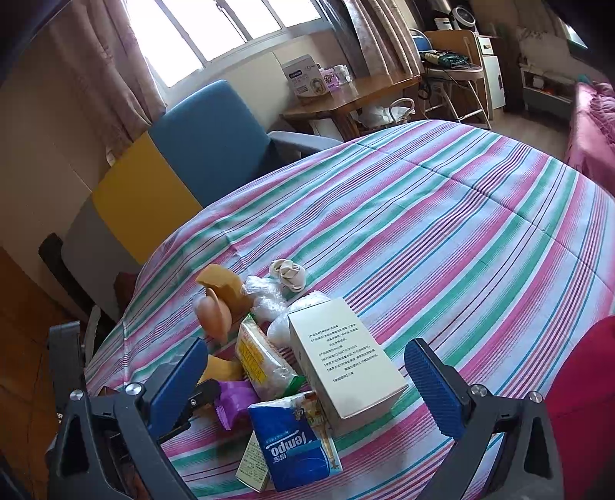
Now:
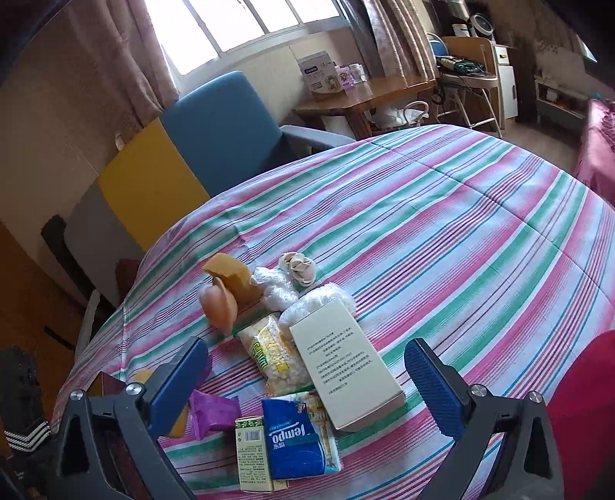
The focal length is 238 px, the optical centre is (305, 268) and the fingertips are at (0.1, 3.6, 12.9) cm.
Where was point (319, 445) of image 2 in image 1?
[322, 449]
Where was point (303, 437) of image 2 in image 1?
[305, 445]
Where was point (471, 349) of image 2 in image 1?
[463, 345]
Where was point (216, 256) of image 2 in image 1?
[209, 267]
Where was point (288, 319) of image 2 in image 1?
[275, 330]
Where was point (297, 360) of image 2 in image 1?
[288, 368]
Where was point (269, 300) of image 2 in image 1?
[258, 310]
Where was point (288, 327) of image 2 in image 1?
[277, 337]
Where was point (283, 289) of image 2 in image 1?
[271, 300]
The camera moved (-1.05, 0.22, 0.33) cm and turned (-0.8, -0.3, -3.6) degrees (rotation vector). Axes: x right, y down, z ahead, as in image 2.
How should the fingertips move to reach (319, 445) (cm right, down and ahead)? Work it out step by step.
In image 1: (322, 449)
Lens distortion: too large to triangulate
Depth by eye: about 14.1 cm
Right of the camera: about 1.1 cm
Down from the camera: about 13.2 cm
Offset = (right, down, depth) - fingertips = (1.1, 13.2, 14.1) - (0.1, 3.6, 12.9) = (1.0, 9.6, 1.2) cm
Between the fingers? no
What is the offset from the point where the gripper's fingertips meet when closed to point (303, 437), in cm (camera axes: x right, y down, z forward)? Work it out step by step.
In image 1: (305, 445)
Lens distortion: too large to triangulate
Depth by eye: about 14.8 cm
Right of the camera: about -0.2 cm
Down from the camera: about 12.9 cm
Offset = (right, down, depth) - fingertips = (-0.2, 12.9, 14.8) - (0.1, 3.6, 12.9) = (-0.3, 9.3, 1.9) cm
Between the fingers? no
